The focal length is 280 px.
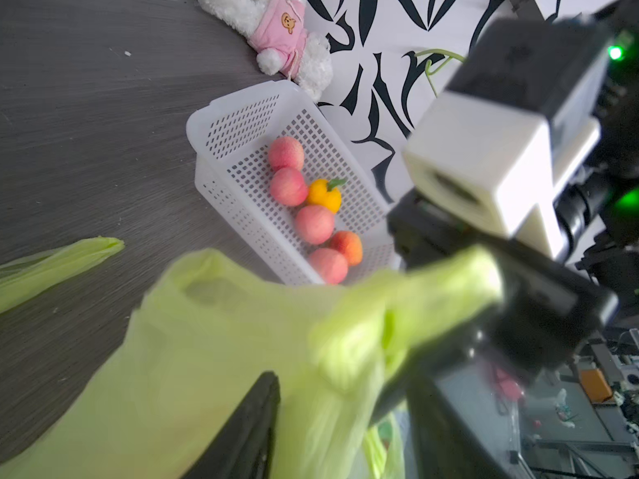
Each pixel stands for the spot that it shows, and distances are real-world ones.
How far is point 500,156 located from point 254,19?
2.175ft

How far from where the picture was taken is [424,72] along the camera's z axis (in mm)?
620

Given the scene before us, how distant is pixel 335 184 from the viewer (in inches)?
19.90

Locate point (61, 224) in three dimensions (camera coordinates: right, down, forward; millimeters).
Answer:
(-253, -14, 291)

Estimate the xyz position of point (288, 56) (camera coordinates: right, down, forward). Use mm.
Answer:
(-67, -379, 603)

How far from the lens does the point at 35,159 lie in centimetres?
29.6

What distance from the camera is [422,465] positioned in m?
0.072

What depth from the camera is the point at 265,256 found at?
0.406 metres

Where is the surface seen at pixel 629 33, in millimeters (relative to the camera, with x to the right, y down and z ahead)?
(115, -72, 91)

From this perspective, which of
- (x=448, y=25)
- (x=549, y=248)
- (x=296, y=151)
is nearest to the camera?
(x=549, y=248)

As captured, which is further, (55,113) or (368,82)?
(368,82)

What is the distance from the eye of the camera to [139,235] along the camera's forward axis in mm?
332

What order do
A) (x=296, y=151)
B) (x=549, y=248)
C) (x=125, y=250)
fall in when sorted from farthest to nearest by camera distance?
(x=296, y=151), (x=125, y=250), (x=549, y=248)

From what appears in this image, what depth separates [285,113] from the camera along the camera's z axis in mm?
498

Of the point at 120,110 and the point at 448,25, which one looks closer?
the point at 120,110

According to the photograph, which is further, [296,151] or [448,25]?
[448,25]

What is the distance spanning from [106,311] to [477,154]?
344mm

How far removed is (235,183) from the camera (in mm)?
316

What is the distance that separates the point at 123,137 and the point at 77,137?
1.77 inches

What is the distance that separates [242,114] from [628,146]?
1.302 ft

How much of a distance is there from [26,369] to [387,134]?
740 mm

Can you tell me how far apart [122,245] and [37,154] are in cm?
11.4

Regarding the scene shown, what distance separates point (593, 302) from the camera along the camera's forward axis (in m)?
0.094
